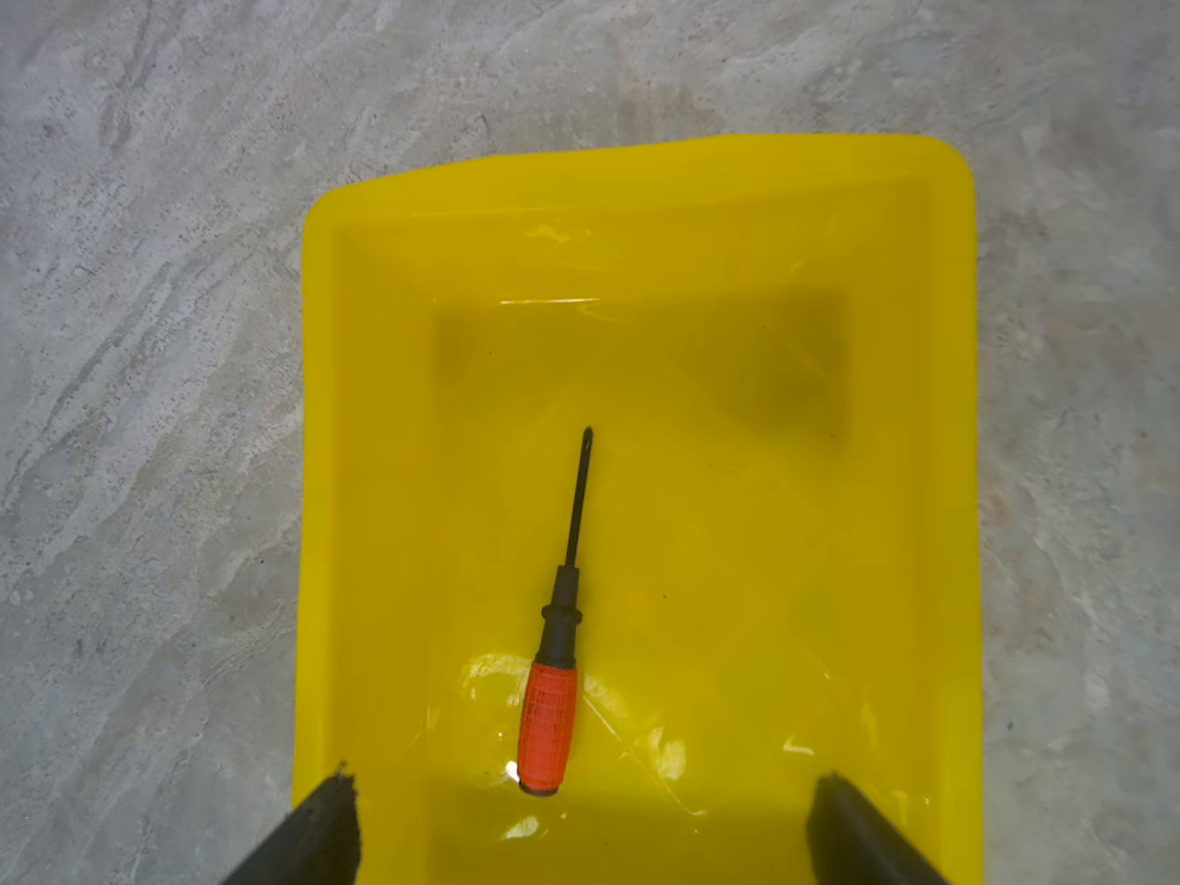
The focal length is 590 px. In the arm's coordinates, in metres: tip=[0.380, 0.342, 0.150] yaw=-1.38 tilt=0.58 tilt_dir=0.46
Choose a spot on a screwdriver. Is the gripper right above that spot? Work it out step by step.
Screwdriver: pixel (550, 687)
Spot straight below the gripper: (643, 649)
Offset right in the image ≈ -0.032 m
Offset up in the image ≈ -0.010 m
Image right, in the arm's axes = (cos(yaw), sin(yaw)) = (cos(-1.38), sin(-1.38)) = (0.190, -0.982)
Image up, in the arm's axes = (-sin(yaw), cos(yaw)) = (0.982, 0.190)
Move = offset right · image right + offset up · image up = -0.032 · (0.190, -0.982) + (-0.010) · (0.982, 0.190) = (-0.016, 0.030) m
Goal = tip + move = (0.380, 0.342) + (-0.016, 0.030) = (0.364, 0.372) m
Distance to move = √((-0.016)² + 0.030²) = 0.034 m
Lined up (within 0.02 m)? 0.034 ≥ 0.02, so no
